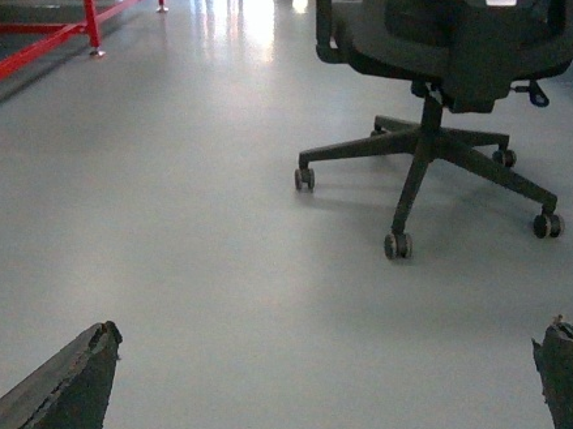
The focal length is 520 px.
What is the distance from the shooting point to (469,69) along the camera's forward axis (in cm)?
97.7

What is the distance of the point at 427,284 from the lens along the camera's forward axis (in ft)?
3.474

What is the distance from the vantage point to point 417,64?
100.9 cm

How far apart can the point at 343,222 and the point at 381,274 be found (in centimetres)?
21.4

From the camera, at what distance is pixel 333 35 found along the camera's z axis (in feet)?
4.076

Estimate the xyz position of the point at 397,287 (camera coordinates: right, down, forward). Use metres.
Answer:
(0.222, 0.148, 1.053)

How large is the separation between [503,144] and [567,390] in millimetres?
1559

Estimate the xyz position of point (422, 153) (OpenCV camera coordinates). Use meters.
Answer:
(0.325, -0.147, 1.262)

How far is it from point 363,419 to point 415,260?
43.9 cm

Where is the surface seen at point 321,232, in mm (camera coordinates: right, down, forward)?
(81, 44, 1220)

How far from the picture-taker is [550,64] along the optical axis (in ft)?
3.412

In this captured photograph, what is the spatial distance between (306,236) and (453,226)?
36.0 cm

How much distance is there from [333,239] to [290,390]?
446 mm

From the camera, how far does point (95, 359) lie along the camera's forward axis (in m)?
0.092

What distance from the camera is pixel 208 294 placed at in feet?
3.353

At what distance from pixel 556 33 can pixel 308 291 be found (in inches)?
28.16

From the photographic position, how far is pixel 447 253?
1.158 meters

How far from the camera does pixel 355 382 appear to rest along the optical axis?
84.1cm
